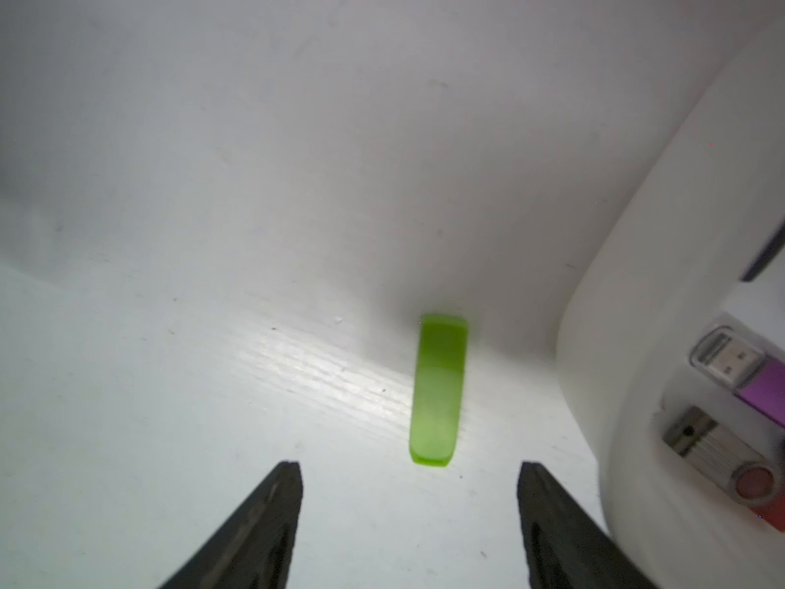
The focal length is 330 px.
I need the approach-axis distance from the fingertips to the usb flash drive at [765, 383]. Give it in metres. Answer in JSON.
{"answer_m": 0.029}
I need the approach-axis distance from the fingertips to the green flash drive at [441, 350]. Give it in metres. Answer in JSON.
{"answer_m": 0.038}
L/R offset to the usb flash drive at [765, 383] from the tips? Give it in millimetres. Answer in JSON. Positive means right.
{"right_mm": 128}
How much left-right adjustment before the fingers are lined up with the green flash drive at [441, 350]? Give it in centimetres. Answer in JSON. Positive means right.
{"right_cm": 1.5}
